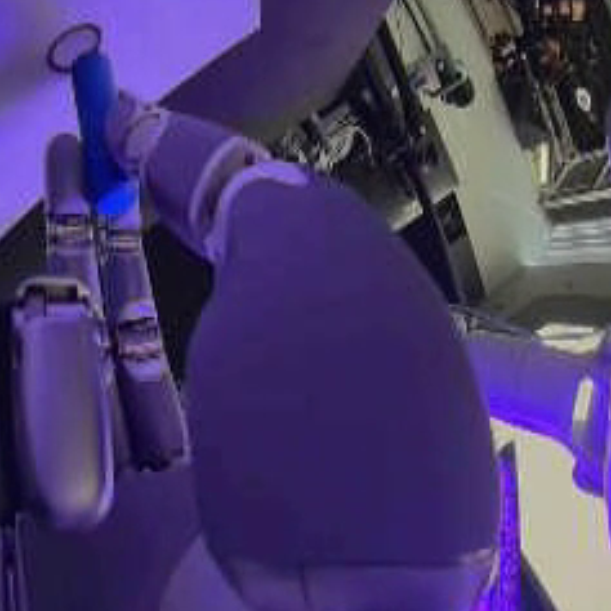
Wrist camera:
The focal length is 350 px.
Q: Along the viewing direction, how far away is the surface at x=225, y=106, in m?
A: 0.290 m or so.
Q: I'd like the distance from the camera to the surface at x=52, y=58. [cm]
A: I'd say 8.9 cm.
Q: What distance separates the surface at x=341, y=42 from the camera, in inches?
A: Approximately 13.2 in.
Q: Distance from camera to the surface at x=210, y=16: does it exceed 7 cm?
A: Yes.
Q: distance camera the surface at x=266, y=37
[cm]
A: Approximately 21.7 cm.
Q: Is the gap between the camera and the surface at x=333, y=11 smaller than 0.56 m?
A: Yes.
